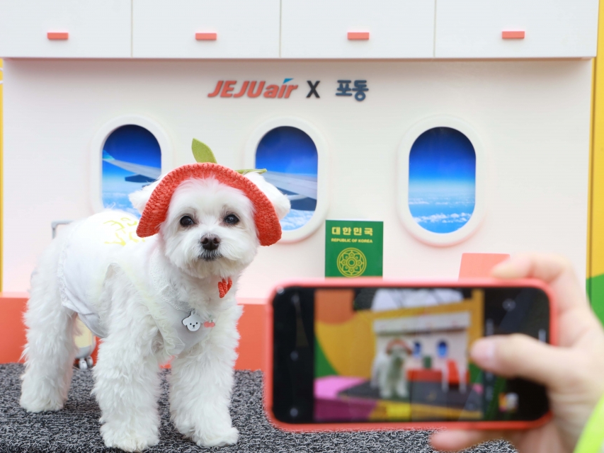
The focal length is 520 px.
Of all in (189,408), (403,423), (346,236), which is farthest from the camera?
(346,236)

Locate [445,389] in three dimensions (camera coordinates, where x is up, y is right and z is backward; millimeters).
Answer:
(-230, 202, -727)

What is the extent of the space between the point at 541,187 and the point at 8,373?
2923 mm

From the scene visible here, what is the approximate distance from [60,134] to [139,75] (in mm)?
564

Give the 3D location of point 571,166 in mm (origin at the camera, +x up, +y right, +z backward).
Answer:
(321, 1444, -2753)

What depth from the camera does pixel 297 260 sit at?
285 cm

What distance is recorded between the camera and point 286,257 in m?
2.86

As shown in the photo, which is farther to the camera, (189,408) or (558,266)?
(189,408)

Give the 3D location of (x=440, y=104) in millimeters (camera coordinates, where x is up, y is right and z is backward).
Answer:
(660, 746, -2790)

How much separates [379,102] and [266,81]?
0.63 m

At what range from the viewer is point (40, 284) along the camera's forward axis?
2135 mm

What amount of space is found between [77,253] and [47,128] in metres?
1.34

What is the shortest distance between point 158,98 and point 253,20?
0.68m

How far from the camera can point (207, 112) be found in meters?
2.89

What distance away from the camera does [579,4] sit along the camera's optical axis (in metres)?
2.58

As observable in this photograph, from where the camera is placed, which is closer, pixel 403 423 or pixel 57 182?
pixel 403 423

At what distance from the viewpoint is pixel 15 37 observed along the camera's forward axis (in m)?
2.83

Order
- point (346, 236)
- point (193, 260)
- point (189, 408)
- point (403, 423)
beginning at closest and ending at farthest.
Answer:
point (403, 423) < point (193, 260) < point (189, 408) < point (346, 236)

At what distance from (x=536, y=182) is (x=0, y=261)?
316cm

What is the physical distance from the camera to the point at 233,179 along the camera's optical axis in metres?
1.55

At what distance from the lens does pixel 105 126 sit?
2.91m

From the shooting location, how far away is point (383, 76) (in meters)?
2.80

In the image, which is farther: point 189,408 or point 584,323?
point 189,408
